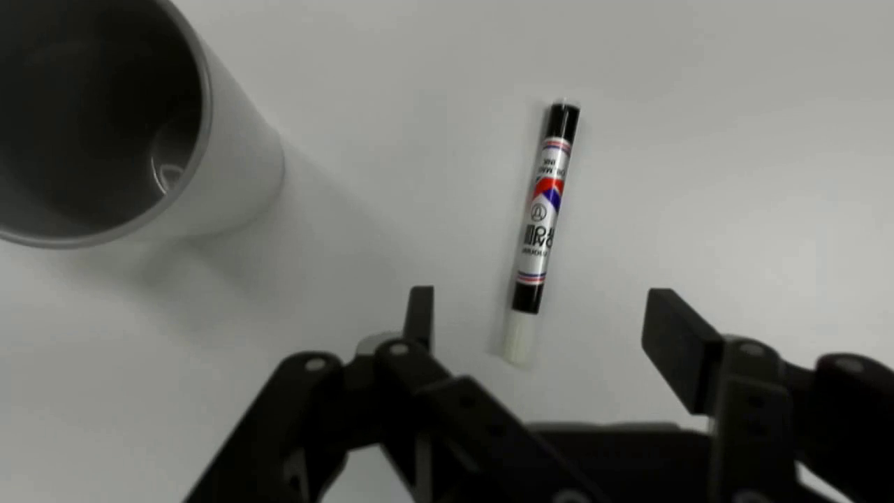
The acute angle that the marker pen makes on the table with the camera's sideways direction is 80 deg.
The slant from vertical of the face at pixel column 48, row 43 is 2 deg.
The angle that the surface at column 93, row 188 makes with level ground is 87 deg.
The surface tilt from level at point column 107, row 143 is 87 deg.
